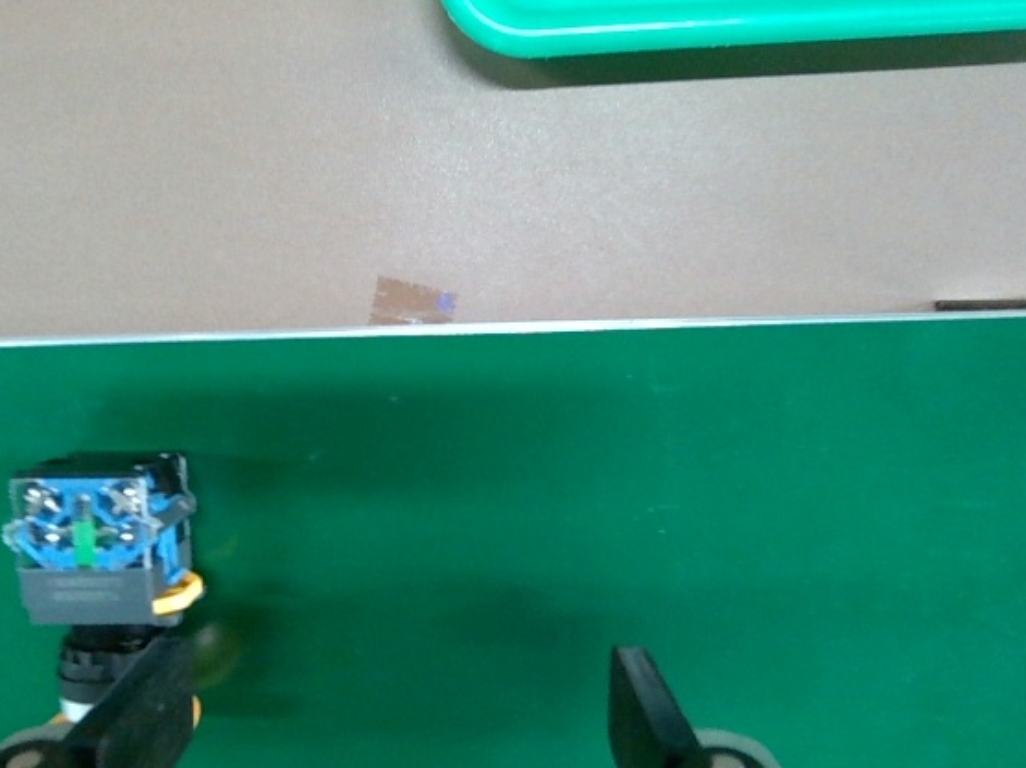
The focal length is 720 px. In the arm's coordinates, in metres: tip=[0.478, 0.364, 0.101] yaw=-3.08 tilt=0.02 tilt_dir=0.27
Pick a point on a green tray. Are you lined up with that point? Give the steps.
Green tray: at (525, 6)
Going straight down, the gripper lands at: (417, 601)
Gap right in the image ≈ 0.036 m
Gap up in the image ≈ 0.183 m
Image right, in the arm's axes = (cos(yaw), sin(yaw)) = (cos(-3.08), sin(-3.08)) = (-0.998, -0.062)
Image up, in the arm's axes = (-sin(yaw), cos(yaw)) = (0.062, -0.998)
Move = gap right × image right + gap up × image up = 0.036 × (-0.998, -0.062) + 0.183 × (0.062, -0.998) = (-0.025, -0.185) m
New position = tip + move = (0.478, 0.364) + (-0.025, -0.185) = (0.453, 0.179) m
Distance to move = √((-0.025)² + (-0.185)²) = 0.187 m
Lined up (within 0.02 m)? 0.187 ≥ 0.02, so no
